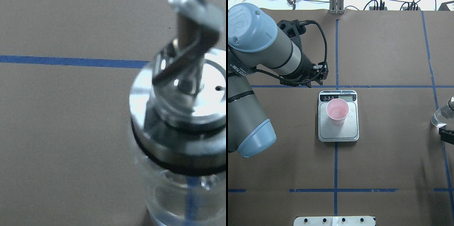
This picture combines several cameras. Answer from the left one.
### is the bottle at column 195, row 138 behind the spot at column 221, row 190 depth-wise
No

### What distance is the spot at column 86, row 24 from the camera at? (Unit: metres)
0.381 m

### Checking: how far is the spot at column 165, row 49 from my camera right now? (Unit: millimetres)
111 mm

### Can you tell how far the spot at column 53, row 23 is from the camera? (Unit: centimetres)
39.0 cm

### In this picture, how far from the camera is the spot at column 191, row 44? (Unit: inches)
3.7 in

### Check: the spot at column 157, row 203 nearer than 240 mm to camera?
Yes

